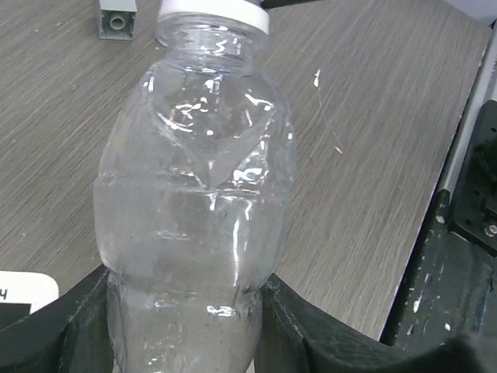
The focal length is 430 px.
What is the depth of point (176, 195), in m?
0.100
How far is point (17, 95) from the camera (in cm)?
34.0
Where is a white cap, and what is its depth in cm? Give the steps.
Location: (249, 15)
Edges: (161, 3), (268, 16)
Size in pixels = √((268 - 161)² + (16 - 3)²) = 108 px
Physical size ≈ 2.8 cm
Depth = focal length · physical size / size in pixels = 430 · 2.8 / 108 = 11.1 cm
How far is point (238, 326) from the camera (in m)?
0.106
